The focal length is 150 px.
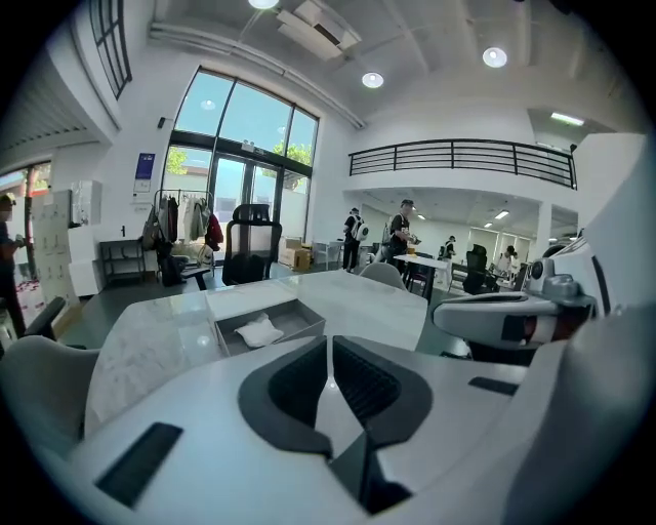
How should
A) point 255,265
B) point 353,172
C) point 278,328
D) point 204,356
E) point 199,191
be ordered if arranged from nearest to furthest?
point 204,356 < point 278,328 < point 255,265 < point 199,191 < point 353,172

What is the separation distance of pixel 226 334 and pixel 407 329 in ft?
1.723

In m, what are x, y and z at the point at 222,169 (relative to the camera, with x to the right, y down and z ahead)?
(-2.140, -1.879, 2.518)

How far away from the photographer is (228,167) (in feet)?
8.461

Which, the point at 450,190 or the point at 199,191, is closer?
the point at 199,191

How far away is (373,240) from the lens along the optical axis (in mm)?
5972

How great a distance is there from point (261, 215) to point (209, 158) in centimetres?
264.4

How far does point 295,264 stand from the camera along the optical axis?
3.394m

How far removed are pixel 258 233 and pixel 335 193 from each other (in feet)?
12.672

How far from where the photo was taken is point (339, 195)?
458.2cm

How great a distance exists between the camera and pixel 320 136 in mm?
3711

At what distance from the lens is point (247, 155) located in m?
2.739

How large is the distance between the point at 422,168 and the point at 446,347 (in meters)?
3.792

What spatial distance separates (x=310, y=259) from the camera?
3.938 meters

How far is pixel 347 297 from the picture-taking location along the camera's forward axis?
66.0cm

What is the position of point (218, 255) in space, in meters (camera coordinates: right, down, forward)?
(-2.286, -0.125, 2.846)

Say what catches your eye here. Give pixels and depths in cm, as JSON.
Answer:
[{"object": "box", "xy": [291, 320], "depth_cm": 43.8}]

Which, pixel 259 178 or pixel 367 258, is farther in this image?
pixel 367 258
